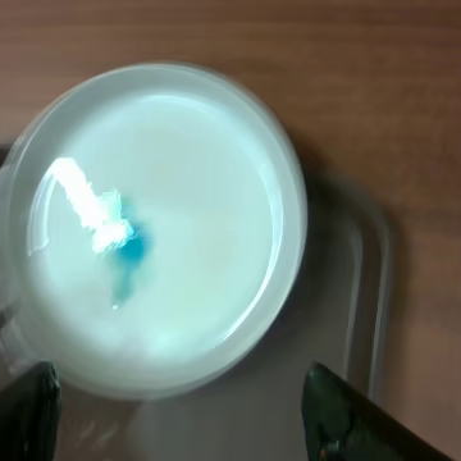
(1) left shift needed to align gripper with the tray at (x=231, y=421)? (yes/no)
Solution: no
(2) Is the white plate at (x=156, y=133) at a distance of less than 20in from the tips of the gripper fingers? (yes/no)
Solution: yes
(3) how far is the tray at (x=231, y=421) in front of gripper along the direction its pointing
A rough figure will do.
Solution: 4in
